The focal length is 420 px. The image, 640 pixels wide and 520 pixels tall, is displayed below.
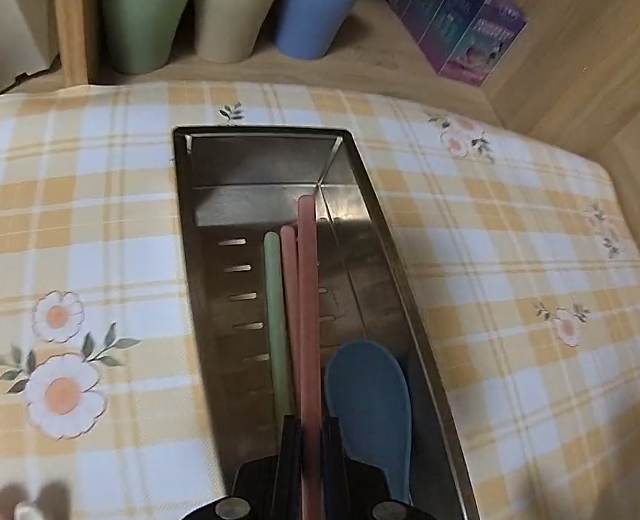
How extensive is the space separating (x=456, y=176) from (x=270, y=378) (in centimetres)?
21.3

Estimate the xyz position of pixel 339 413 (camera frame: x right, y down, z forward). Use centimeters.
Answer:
(0.9, 6.5, 17.3)

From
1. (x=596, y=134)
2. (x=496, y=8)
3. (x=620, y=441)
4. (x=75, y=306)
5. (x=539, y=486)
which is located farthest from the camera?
(x=596, y=134)

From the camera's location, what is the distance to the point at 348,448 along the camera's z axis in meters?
0.169

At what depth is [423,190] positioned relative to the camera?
286mm

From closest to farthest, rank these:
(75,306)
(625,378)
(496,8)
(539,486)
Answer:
(75,306) < (539,486) < (625,378) < (496,8)

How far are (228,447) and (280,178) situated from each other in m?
0.158

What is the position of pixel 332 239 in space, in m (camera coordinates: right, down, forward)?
(0.007, -0.011, 0.237)

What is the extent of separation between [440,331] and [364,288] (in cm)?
5.7

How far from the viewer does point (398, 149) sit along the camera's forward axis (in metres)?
0.301

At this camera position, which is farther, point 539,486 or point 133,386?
point 539,486

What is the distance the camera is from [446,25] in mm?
406

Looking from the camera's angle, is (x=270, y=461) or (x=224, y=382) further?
(x=224, y=382)

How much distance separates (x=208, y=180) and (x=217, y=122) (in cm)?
5.6

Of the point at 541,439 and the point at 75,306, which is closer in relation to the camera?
the point at 75,306

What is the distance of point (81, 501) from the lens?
0.435ft

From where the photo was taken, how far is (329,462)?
0.094m

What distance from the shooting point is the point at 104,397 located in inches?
6.26

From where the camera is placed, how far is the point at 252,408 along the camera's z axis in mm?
176

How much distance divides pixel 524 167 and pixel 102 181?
34.1 cm

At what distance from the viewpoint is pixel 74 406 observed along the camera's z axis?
0.152 metres

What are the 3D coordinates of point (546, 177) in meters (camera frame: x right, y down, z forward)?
(0.215, -0.085, 0.359)

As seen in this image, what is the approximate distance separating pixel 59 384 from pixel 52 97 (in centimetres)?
20.0
